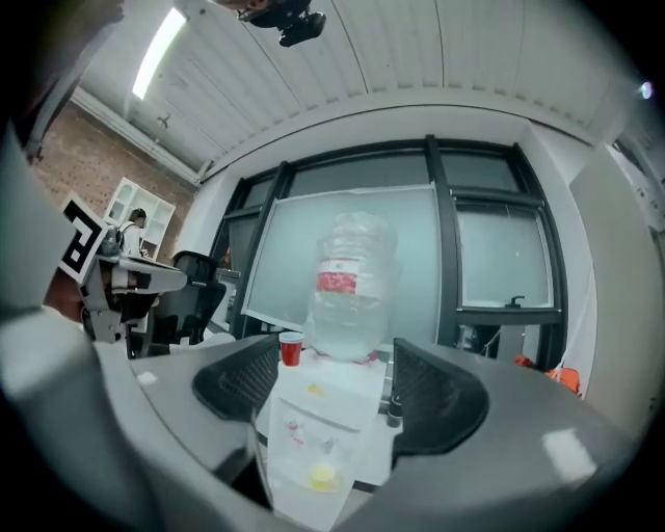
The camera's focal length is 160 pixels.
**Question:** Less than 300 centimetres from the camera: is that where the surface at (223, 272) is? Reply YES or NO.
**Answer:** YES

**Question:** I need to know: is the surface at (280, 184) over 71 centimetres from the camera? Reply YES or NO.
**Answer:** YES

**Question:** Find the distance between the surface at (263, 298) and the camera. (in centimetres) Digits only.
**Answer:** 134.9

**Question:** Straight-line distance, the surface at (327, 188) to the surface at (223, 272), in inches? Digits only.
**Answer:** 58.5

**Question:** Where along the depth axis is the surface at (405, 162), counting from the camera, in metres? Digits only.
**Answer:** 1.303

